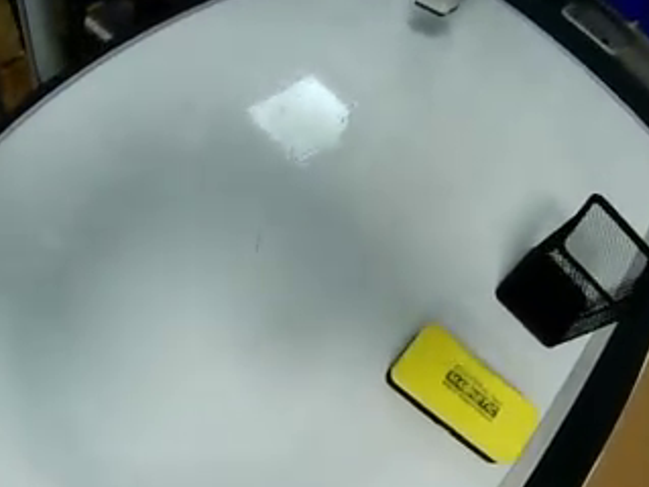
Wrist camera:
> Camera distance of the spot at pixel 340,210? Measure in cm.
35.0 centimeters
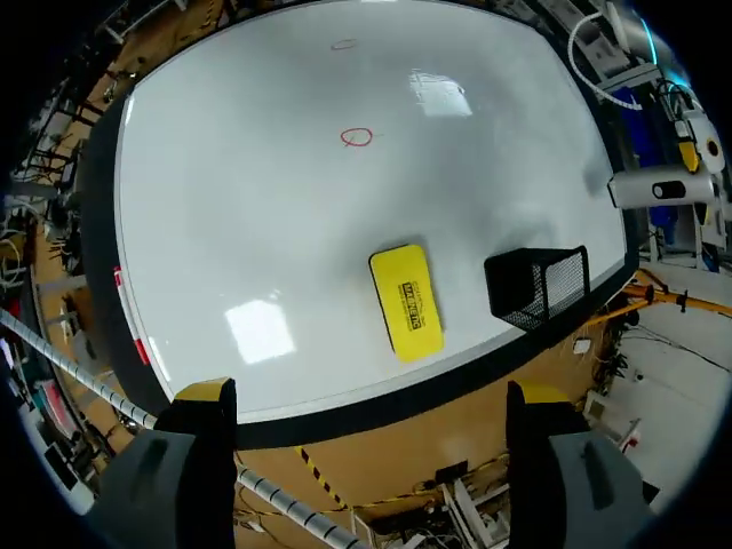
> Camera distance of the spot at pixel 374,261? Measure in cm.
21.2 centimeters
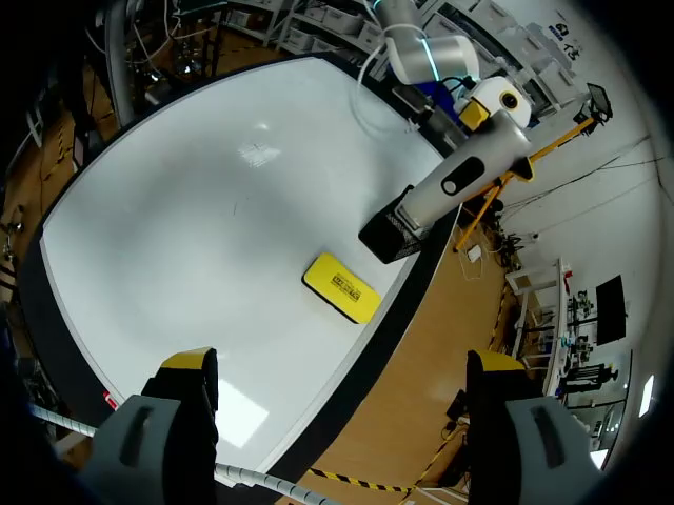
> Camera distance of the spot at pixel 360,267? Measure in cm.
34.6 centimeters
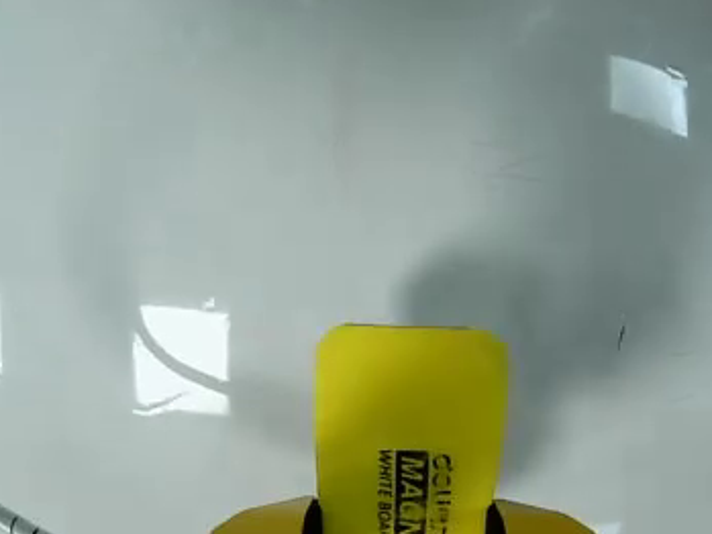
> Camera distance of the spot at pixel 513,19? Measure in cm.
16.7 centimeters
